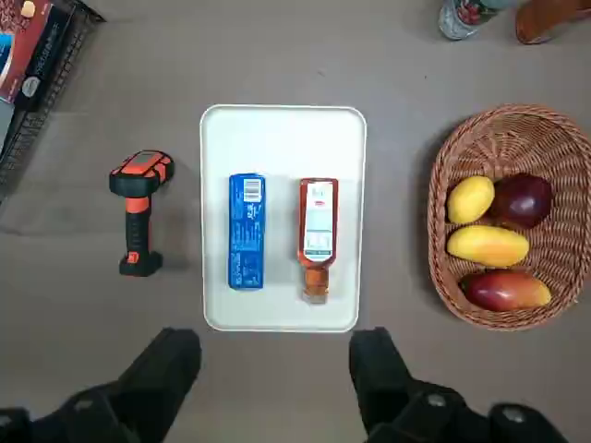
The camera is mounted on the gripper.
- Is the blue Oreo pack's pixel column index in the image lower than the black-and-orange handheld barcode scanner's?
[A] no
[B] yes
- A
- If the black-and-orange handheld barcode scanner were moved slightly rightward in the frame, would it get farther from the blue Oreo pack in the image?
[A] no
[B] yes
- A
